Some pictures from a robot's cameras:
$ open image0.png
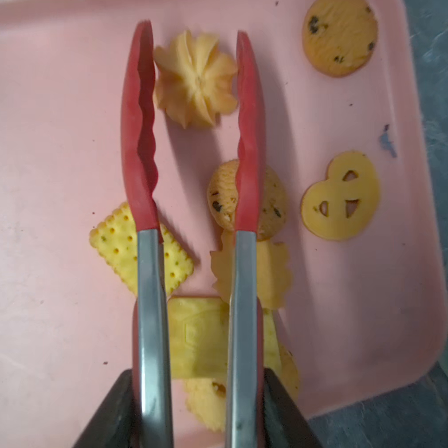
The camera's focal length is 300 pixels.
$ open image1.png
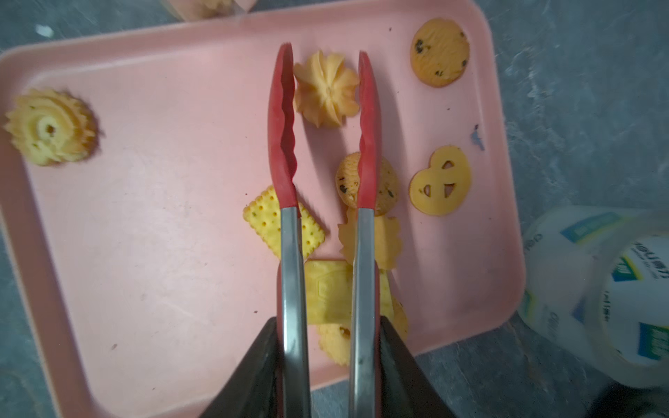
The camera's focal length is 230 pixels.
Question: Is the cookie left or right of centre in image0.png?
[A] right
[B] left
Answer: A

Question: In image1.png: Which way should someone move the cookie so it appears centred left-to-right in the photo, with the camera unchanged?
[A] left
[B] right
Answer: A

